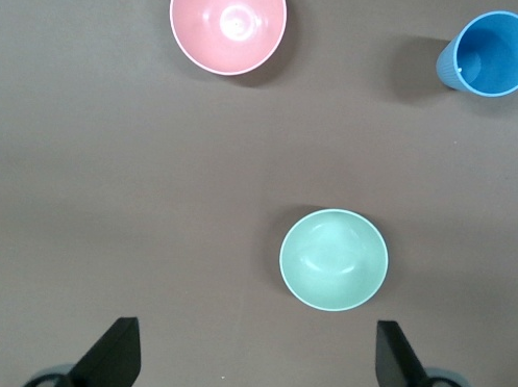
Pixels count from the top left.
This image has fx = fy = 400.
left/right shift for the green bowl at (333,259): 7.6 centimetres to the right
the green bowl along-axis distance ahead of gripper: 38.2 centimetres
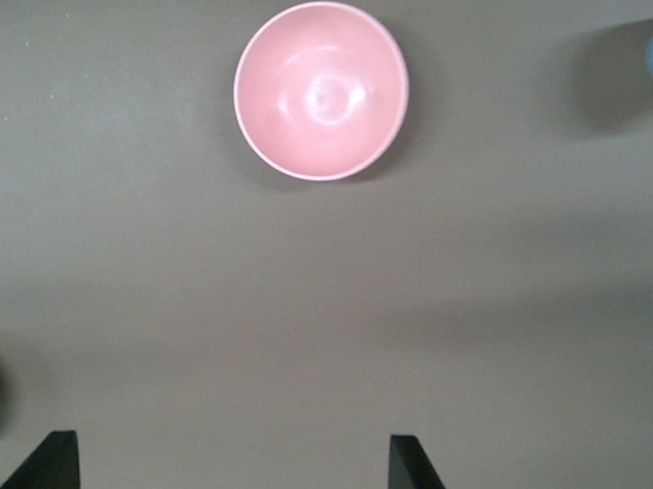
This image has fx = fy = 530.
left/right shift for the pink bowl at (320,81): 5.4 centimetres to the right
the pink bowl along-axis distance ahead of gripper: 31.3 centimetres
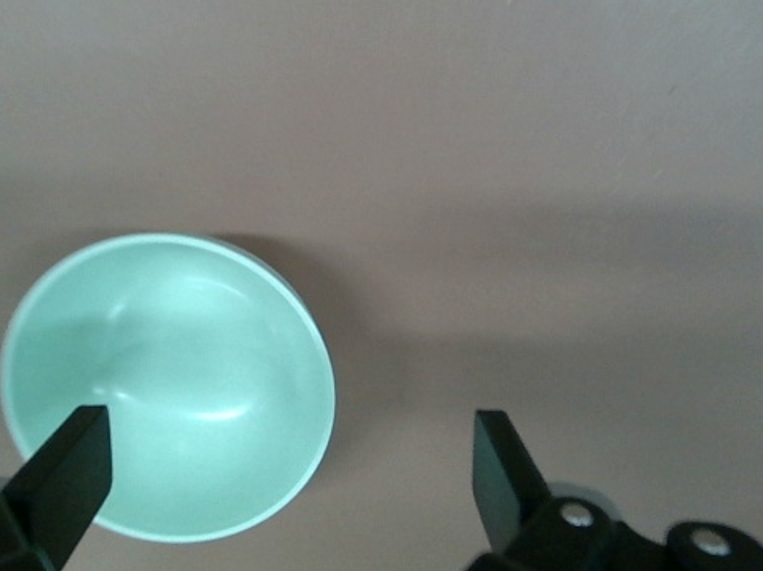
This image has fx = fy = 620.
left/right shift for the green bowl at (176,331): 6.5 centimetres to the left
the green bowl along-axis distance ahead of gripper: 12.9 centimetres
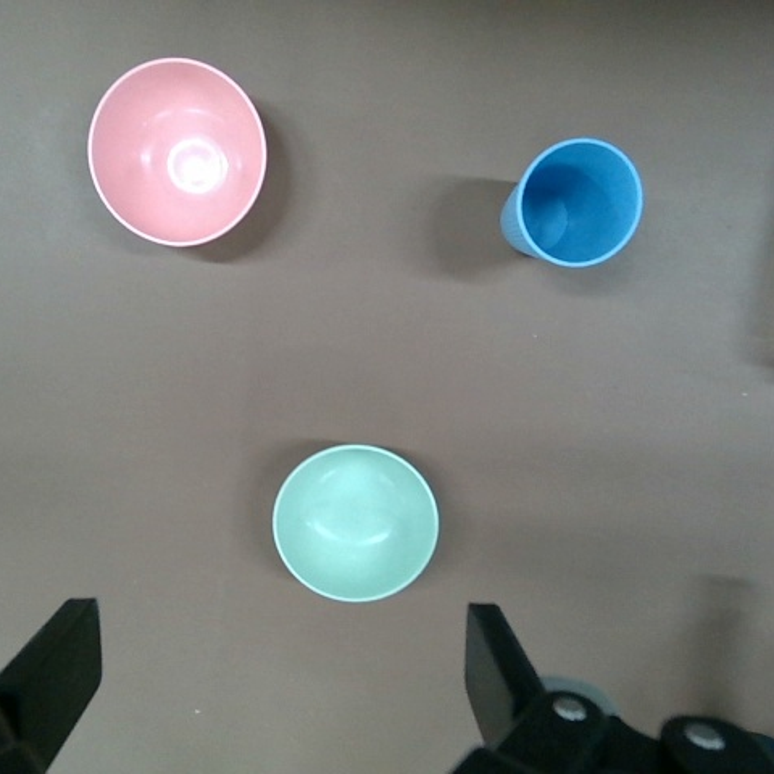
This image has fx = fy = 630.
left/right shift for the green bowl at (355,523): 3.8 centimetres to the right
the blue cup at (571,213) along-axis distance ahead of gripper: 35.9 centimetres
